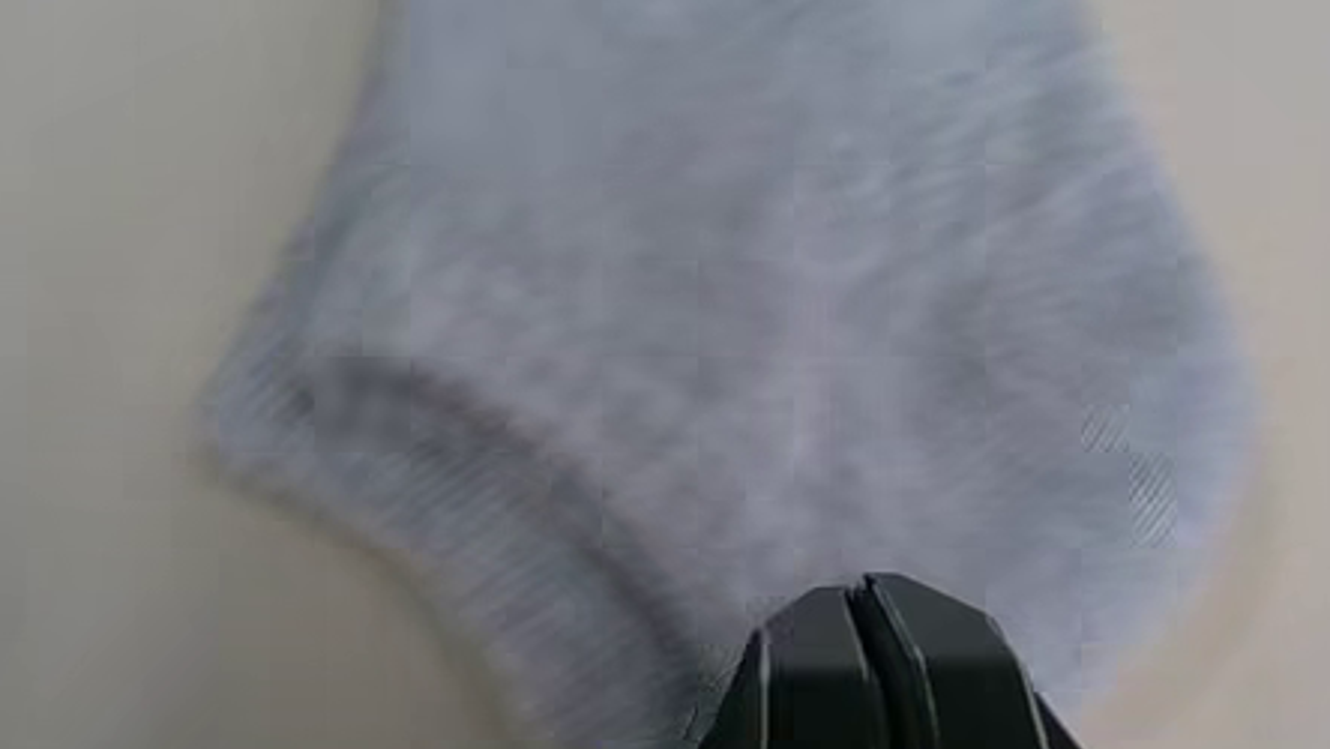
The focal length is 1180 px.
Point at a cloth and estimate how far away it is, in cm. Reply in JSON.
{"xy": [744, 262], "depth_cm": 11.3}
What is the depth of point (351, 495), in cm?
11.0
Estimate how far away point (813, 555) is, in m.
0.101
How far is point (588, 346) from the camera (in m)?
0.108
